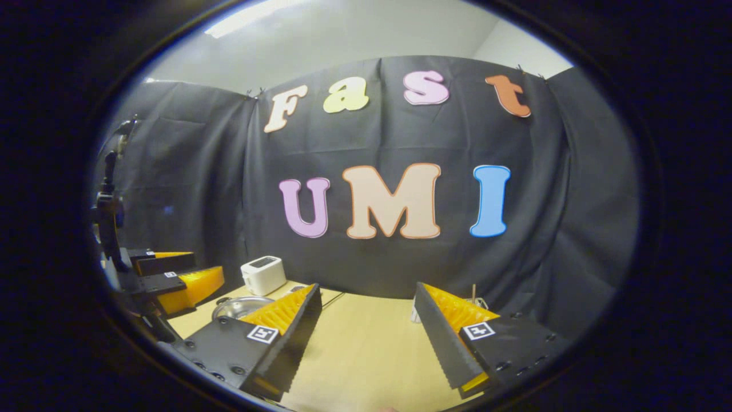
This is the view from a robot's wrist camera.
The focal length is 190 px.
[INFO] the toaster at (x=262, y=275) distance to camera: 71.4 centimeters.
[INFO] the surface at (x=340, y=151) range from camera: 71.6 centimeters.
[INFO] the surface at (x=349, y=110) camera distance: 67.9 centimeters.
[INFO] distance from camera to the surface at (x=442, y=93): 55.6 centimeters.
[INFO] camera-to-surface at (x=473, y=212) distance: 59.6 centimeters.
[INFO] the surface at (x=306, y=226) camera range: 81.0 centimeters.
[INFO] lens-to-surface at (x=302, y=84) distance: 72.4 centimeters.
